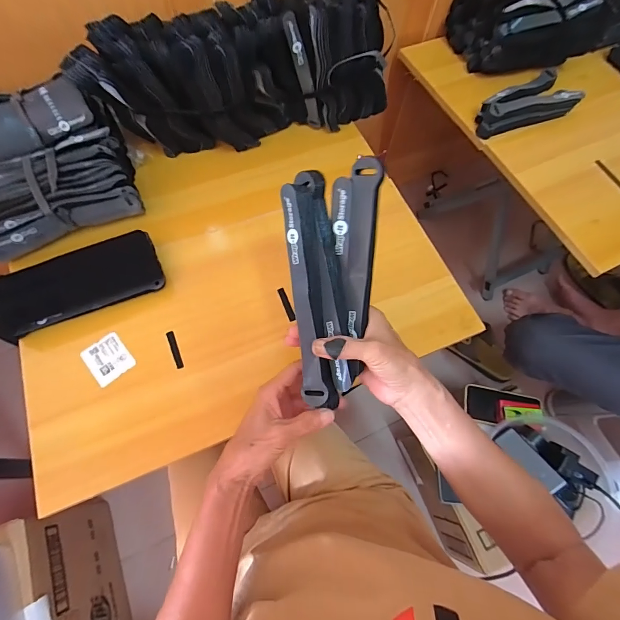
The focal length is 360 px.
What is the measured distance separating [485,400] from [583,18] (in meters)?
0.765

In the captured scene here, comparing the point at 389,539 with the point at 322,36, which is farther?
the point at 322,36

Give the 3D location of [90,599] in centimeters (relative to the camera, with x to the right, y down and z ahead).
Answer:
(-41.1, 54.1, 66.7)

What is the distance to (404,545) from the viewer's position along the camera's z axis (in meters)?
0.359

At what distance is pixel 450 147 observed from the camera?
4.143ft

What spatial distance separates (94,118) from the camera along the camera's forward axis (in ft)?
1.726

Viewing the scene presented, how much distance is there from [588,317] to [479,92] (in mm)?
680

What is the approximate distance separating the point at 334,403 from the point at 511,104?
25.19 inches

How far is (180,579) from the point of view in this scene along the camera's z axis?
29.9 cm

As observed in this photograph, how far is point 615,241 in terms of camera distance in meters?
0.575

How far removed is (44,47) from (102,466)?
23.10 inches

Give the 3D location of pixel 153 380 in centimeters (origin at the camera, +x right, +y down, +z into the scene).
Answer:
(-20.2, 9.2, 46.1)

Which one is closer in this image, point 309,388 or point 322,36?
point 309,388

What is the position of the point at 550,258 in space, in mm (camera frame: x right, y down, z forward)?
(770, -165, 1142)

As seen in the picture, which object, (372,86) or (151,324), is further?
(372,86)

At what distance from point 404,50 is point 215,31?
1.504ft

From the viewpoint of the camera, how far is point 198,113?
1.714 feet

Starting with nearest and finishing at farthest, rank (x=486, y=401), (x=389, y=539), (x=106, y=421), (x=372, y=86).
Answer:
1. (x=389, y=539)
2. (x=106, y=421)
3. (x=372, y=86)
4. (x=486, y=401)

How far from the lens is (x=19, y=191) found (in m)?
0.462

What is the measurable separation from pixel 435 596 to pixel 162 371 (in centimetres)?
37.5

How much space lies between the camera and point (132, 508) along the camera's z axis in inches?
33.26

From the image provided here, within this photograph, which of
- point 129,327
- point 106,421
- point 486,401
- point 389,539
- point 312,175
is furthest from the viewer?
point 486,401

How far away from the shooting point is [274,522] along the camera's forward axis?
44.4 centimetres
